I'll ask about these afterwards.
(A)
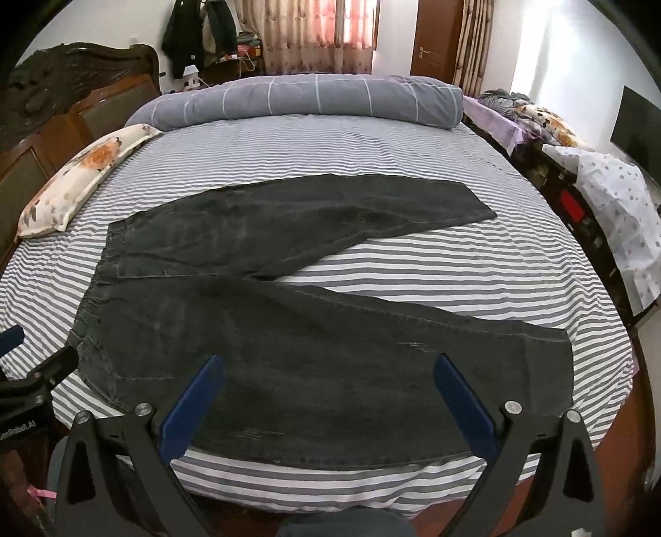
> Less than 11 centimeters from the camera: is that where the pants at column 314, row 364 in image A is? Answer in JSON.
{"estimate": false}
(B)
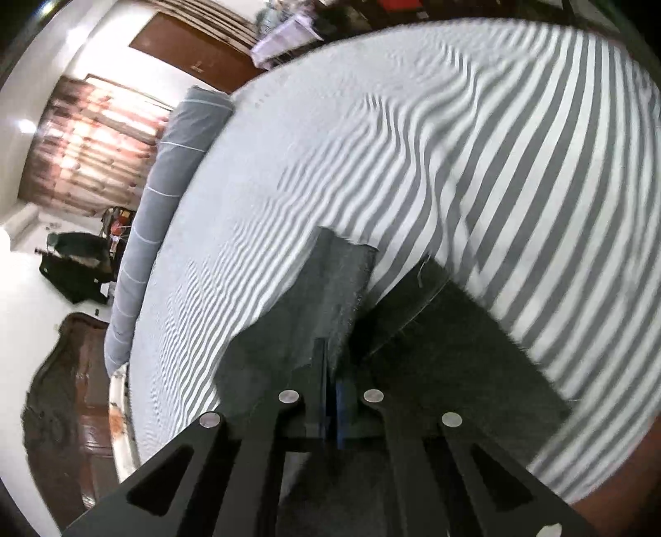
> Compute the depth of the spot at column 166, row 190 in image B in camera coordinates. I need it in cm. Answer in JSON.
{"estimate_cm": 77}
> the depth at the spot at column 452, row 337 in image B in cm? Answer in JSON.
{"estimate_cm": 12}
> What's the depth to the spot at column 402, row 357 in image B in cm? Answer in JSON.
{"estimate_cm": 13}
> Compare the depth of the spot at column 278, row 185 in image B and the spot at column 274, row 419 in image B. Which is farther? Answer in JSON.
{"estimate": "spot at column 278, row 185 in image B"}
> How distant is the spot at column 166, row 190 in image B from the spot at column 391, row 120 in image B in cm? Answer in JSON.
{"estimate_cm": 90}
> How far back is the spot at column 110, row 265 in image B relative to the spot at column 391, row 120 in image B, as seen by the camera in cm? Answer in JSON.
{"estimate_cm": 166}
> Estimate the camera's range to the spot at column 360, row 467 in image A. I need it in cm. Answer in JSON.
{"estimate_cm": 21}
